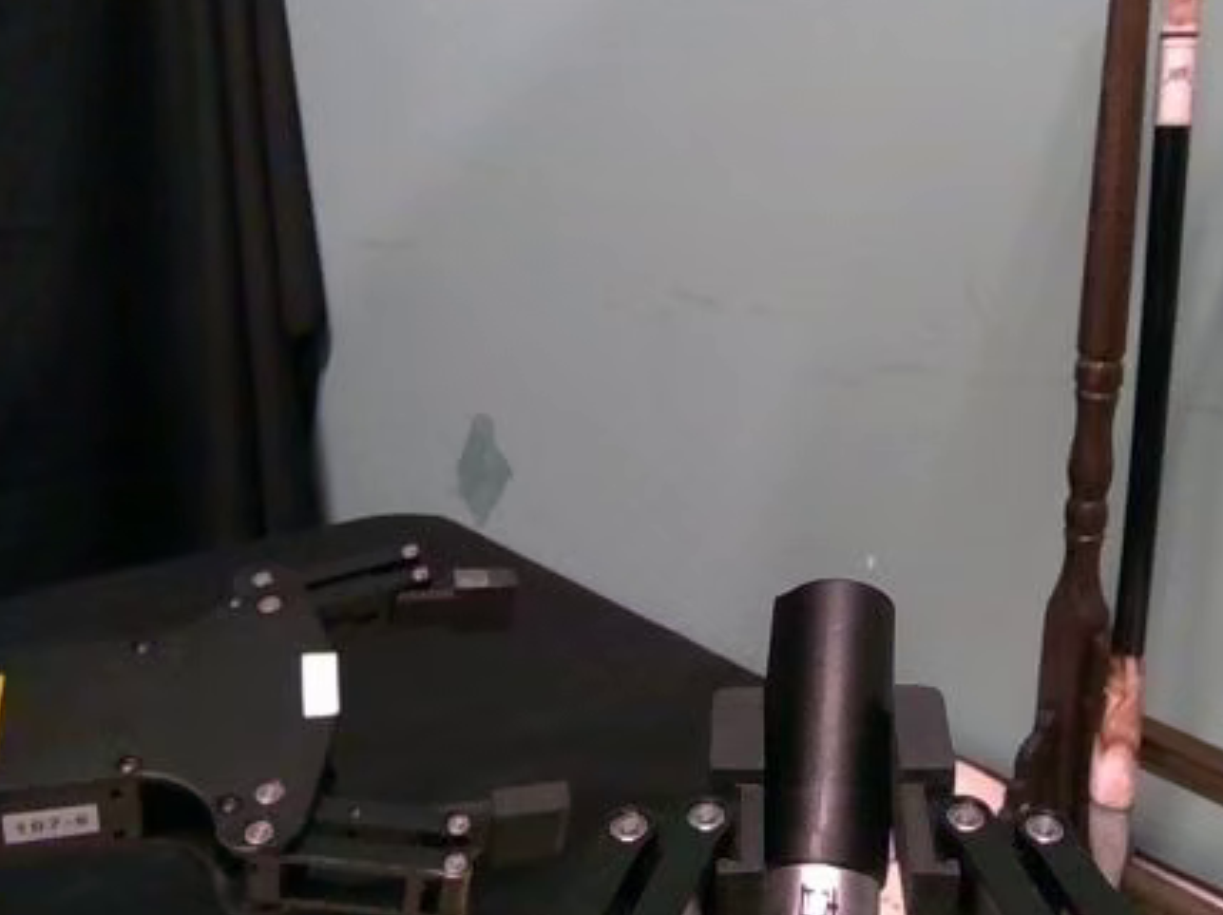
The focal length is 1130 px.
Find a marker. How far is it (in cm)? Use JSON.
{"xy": [831, 742], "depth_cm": 15.6}
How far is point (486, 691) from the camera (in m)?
0.535
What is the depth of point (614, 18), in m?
0.571
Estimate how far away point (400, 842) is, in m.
0.249
